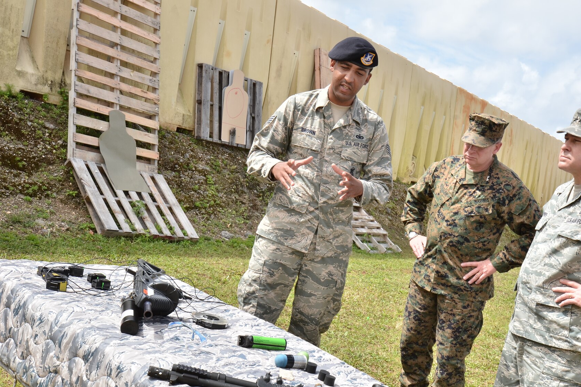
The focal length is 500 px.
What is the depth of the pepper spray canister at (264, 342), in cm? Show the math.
Opposite edges: (237, 340), (286, 344)
Real span ≈ 19.2 cm
Apparent span = √((286 − 237)² + (344 − 340)²) = 49 px
Depth = focal length × real span / apparent span = 500 × 19.2 / 49 = 195.9 cm
